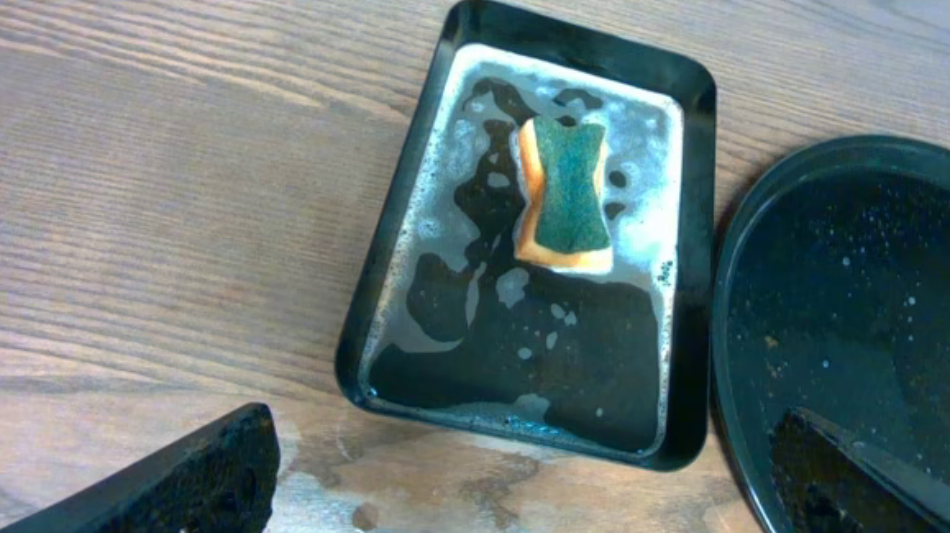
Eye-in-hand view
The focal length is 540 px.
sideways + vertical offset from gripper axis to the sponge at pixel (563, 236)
2.2 centimeters right and 5.7 centimeters down.
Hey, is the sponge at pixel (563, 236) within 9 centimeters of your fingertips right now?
No.
